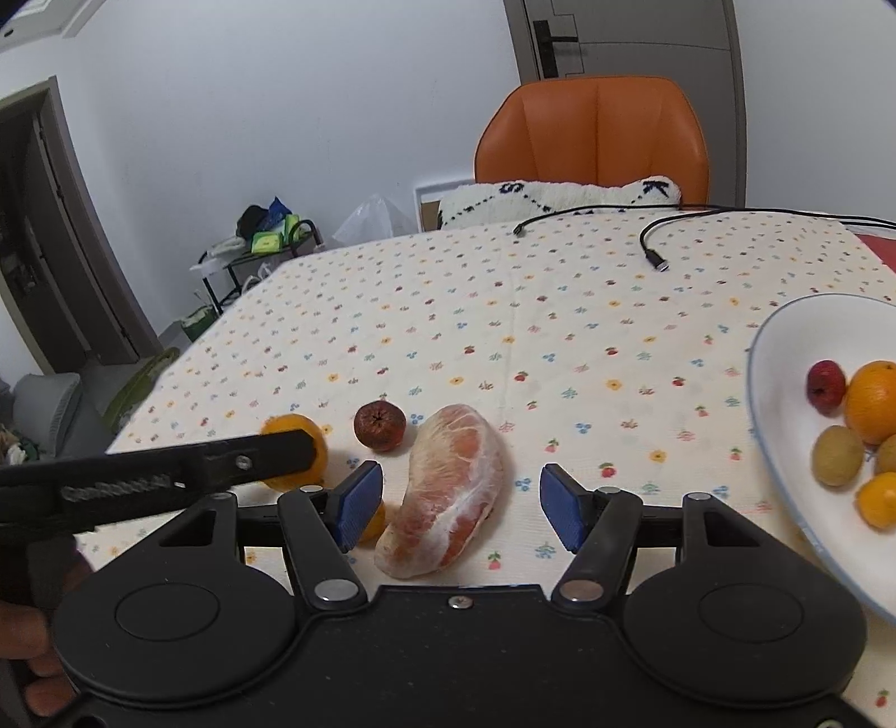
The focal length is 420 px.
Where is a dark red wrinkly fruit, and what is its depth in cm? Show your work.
Position in the image: (381, 423)
Edge pixels: (379, 400), (379, 452)
Apparent size = 452 - 400 = 52 px
True size ≈ 2.6 cm
Depth = focal length × true size / apparent size = 420 × 2.6 / 52 = 21.0 cm
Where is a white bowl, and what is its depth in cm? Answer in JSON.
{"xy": [801, 342], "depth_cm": 16.4}
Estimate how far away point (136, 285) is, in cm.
200.6
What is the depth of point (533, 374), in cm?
23.2
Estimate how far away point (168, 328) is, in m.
2.278
